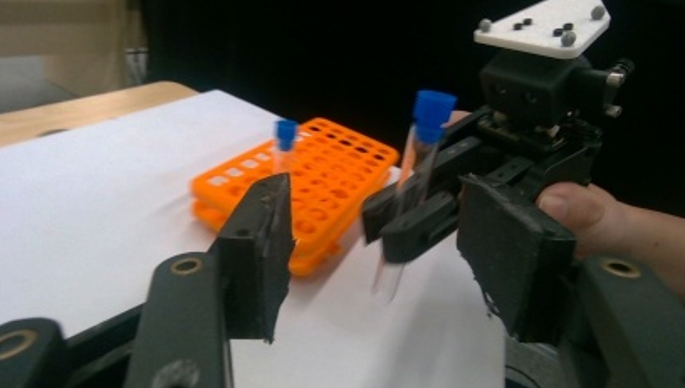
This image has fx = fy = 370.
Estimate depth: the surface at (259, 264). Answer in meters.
0.071 m

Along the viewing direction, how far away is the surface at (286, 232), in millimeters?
92 mm

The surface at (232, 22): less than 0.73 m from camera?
no

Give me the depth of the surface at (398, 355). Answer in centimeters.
27.6 cm

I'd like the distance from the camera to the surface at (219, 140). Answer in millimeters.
470 mm

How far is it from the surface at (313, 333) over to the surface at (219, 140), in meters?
0.297 m

